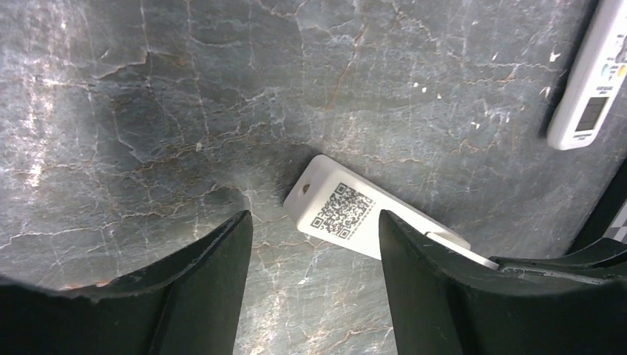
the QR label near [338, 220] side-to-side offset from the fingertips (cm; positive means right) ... 1.2
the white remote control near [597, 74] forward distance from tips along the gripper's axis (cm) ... 10.9
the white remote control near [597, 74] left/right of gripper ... right
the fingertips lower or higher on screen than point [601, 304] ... higher
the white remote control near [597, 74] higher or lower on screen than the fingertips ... higher
